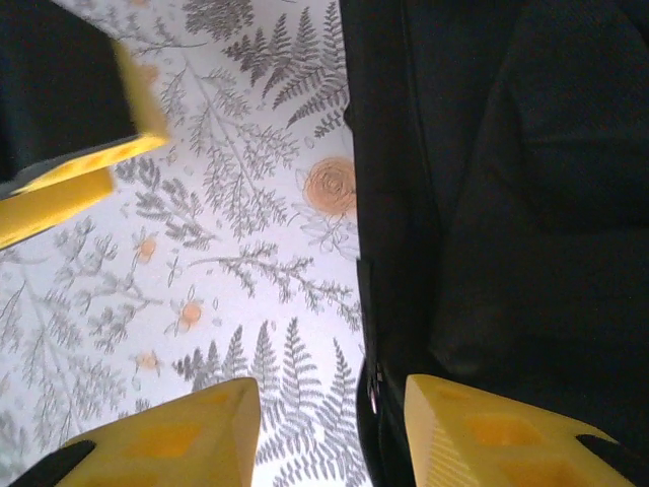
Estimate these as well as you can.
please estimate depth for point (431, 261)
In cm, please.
15.0 centimetres
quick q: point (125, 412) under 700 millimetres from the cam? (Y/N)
Y
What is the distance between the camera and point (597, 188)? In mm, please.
145 millimetres
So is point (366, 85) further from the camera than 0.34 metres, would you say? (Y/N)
N
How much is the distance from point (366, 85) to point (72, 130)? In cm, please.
10.7 centimetres
